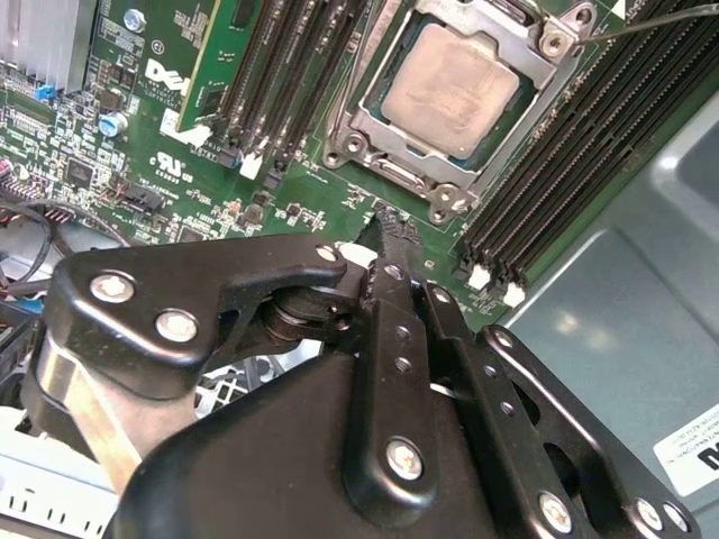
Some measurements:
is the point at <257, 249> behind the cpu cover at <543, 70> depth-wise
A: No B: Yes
A
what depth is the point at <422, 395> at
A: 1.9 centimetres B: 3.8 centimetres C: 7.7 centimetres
C
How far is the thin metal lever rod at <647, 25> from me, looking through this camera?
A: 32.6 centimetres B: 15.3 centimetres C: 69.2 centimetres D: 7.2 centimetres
B
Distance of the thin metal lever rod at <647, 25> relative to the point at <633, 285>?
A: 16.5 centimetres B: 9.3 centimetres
B
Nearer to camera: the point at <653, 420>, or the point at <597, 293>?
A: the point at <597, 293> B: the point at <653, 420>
B
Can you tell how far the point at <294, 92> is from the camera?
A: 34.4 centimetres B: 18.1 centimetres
B
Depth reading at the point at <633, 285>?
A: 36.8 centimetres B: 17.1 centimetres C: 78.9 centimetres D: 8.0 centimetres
B
